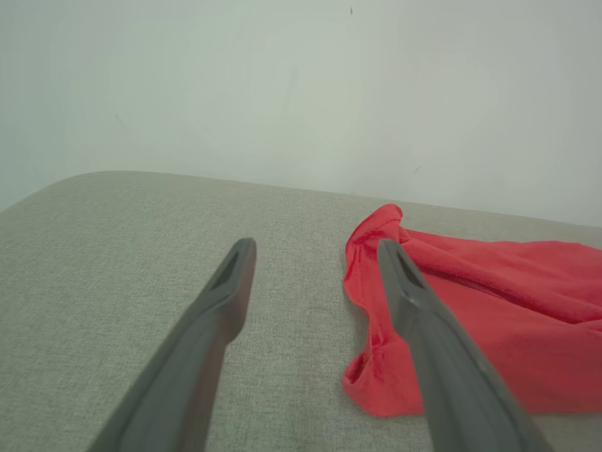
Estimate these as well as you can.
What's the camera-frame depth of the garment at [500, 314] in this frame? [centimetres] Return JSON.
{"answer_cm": 20.0}
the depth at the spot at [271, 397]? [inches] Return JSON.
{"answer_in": 7.0}
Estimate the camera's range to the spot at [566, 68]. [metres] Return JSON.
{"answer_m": 0.520}
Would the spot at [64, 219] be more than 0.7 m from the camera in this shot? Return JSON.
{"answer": false}
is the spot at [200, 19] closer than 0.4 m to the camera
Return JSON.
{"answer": false}
